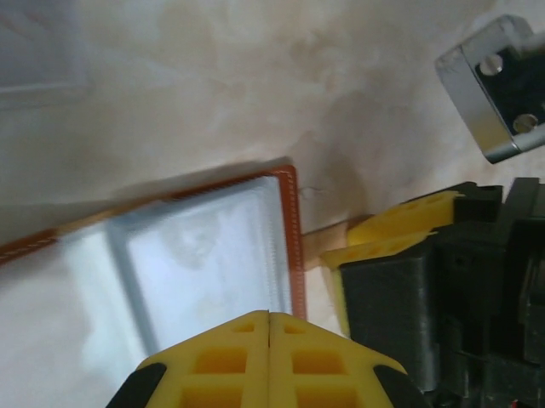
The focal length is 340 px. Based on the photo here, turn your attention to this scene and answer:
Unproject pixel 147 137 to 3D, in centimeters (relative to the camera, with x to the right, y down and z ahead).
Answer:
(-4.4, -2.6, 12.4)

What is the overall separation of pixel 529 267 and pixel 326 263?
0.075 meters

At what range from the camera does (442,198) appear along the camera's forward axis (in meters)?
0.161

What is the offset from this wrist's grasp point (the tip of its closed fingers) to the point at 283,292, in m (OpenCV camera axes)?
(0.007, 0.009, 0.074)

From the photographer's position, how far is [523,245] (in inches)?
4.35

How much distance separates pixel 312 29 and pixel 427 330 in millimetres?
130

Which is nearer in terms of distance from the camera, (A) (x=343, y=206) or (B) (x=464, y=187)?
(B) (x=464, y=187)

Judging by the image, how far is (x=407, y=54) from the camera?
17.9cm

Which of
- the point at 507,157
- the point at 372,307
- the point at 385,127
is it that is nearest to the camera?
the point at 507,157

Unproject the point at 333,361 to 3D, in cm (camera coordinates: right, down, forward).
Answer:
(1.4, 3.3, 7.1)

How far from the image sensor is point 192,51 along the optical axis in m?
0.123

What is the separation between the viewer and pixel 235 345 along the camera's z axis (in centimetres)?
7.1

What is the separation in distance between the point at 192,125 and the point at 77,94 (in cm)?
4.0

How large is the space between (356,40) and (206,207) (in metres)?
0.108

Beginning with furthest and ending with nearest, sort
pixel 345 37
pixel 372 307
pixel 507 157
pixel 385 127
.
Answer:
pixel 385 127
pixel 345 37
pixel 372 307
pixel 507 157

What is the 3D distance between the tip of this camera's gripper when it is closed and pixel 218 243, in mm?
50

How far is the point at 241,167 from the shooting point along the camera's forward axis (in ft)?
0.483

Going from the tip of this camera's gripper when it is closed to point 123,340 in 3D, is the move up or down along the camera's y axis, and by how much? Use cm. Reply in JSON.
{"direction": "down", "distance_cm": 1.8}

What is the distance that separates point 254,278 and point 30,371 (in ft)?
0.282

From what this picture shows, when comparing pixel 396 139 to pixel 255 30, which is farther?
pixel 396 139

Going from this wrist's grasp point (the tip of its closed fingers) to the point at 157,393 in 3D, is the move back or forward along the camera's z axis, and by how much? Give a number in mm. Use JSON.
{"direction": "back", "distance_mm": 39}

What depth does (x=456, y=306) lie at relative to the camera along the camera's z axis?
0.112m

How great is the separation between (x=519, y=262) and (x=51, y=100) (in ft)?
0.529

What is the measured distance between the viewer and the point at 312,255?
0.182 metres

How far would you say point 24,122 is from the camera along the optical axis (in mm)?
104

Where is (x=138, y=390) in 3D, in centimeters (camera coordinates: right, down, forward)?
(-2.1, 3.1, 5.5)

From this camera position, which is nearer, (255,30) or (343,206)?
(255,30)
